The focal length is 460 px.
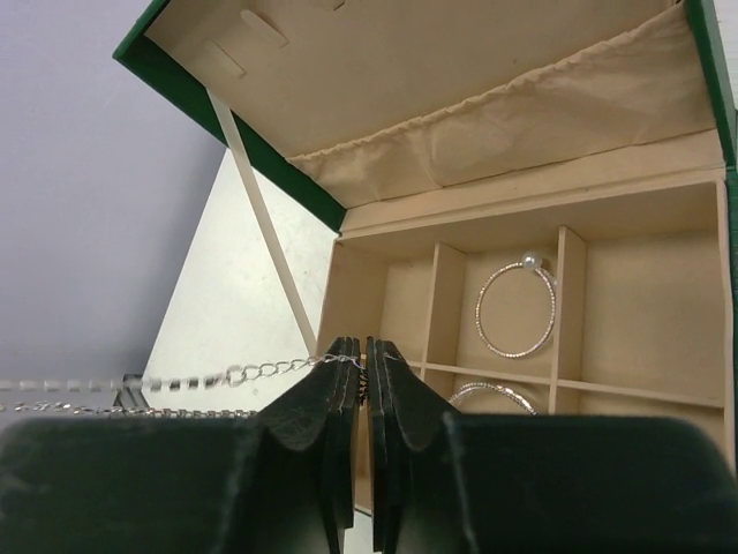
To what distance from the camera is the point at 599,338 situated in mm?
236

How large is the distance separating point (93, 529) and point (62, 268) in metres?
0.71

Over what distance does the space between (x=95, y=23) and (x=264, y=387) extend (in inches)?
19.49

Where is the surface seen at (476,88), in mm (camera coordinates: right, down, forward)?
(49, -84, 202)

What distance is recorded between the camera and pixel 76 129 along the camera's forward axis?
1.891 feet

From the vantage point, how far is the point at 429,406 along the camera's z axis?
87 millimetres

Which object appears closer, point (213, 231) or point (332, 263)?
point (332, 263)

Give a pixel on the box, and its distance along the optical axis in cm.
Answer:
(461,58), 19.1 cm

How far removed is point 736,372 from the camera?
15.7cm

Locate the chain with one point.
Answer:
(249, 372)

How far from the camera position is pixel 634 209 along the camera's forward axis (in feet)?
0.68

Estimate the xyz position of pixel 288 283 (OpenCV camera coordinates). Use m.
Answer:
(-0.050, 0.005, 0.295)

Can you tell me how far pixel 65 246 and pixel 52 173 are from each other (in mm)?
97

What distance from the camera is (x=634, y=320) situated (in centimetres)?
22.8

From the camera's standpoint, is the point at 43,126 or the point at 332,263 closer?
the point at 332,263

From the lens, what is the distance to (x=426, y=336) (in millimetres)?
281

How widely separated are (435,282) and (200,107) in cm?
17.4

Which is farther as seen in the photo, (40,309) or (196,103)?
(40,309)

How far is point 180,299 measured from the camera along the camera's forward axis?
645 millimetres
